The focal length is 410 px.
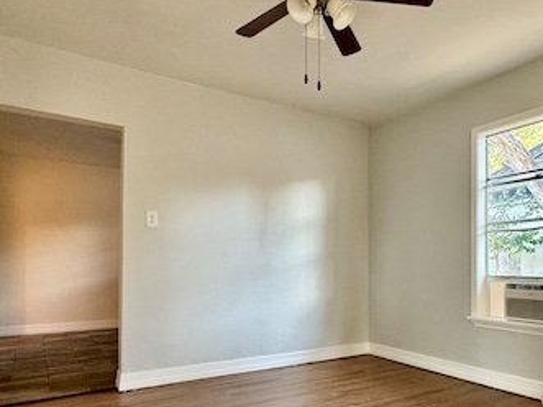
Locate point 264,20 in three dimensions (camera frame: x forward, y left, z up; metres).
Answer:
(2.33, 0.00, 0.93)

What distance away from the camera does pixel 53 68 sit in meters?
3.43

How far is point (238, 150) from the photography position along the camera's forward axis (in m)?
4.00

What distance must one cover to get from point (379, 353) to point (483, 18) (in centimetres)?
325

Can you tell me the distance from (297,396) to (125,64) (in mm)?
2893

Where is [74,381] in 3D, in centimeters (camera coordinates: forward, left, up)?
(362, 160, -152)

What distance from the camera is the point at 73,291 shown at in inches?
261

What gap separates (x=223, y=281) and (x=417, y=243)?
1.89 meters

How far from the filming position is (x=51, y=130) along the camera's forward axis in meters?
5.23

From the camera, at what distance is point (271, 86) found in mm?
3831

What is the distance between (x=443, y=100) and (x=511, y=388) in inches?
102

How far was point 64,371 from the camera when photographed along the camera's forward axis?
3954 millimetres

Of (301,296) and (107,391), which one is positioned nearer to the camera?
(107,391)

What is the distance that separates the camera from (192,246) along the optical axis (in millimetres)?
3707

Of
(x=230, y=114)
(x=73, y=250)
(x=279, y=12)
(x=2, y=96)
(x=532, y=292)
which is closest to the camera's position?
(x=279, y=12)

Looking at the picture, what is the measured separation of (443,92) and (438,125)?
30 cm

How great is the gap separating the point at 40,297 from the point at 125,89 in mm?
4171

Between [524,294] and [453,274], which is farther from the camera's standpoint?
[453,274]

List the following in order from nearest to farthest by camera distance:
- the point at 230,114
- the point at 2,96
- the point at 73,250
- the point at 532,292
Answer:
the point at 532,292, the point at 2,96, the point at 230,114, the point at 73,250

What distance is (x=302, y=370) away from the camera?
370cm

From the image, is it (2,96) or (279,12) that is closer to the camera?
(279,12)

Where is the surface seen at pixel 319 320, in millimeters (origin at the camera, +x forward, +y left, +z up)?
(4143, -523, -1239)

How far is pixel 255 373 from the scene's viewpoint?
12.0ft
